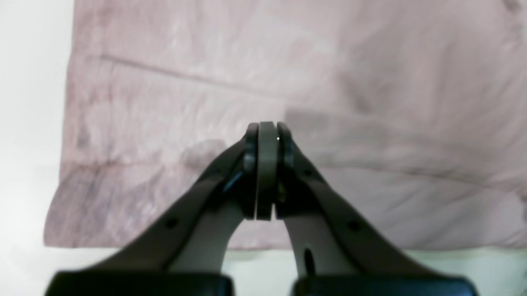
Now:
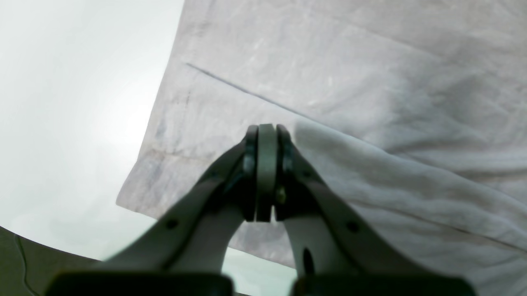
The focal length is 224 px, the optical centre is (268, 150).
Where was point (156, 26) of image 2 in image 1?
out of view
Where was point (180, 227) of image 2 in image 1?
on the gripper
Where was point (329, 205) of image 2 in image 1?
on the gripper
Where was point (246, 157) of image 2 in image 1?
on the gripper
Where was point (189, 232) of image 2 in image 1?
on the gripper
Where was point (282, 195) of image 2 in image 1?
on the gripper
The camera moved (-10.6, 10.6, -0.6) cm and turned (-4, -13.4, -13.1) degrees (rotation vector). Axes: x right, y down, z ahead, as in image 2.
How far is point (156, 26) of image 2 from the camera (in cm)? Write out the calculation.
Same point in image 1: out of view, so can't triangulate
Depth by eye: about 19.2 cm
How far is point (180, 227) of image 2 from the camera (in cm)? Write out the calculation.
Same point in image 1: it moves with the camera, so can't triangulate
Depth by eye: about 6.2 cm
